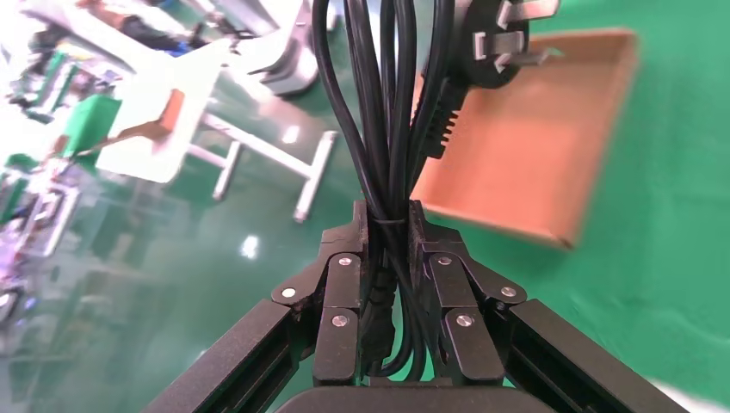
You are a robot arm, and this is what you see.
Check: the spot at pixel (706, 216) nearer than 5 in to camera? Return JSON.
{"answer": false}
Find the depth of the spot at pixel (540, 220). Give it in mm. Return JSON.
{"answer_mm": 414}
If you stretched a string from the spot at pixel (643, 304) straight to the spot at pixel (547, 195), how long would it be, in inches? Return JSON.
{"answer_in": 5.4}
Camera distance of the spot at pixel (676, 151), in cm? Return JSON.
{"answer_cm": 35.5}
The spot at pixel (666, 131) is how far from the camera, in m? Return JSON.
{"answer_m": 0.365}
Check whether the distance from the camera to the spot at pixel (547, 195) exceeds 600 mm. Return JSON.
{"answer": false}
